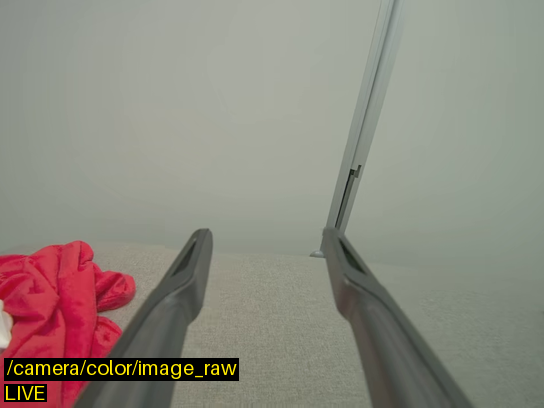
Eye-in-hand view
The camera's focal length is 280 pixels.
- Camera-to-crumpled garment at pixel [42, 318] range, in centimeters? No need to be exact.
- 21 centimeters
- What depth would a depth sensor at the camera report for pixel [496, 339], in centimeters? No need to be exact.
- 33 centimeters
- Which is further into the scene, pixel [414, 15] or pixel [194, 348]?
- pixel [414, 15]
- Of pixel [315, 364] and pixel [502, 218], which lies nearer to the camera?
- pixel [315, 364]
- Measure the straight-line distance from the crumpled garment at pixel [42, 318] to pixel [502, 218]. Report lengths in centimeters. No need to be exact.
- 111 centimeters
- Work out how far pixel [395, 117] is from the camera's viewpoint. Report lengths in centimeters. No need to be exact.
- 71 centimeters
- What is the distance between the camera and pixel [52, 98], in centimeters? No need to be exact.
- 59 centimeters
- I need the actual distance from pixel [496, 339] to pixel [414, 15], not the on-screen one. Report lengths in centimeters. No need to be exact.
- 68 centimeters
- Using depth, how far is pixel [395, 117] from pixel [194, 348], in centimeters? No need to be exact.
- 70 centimeters
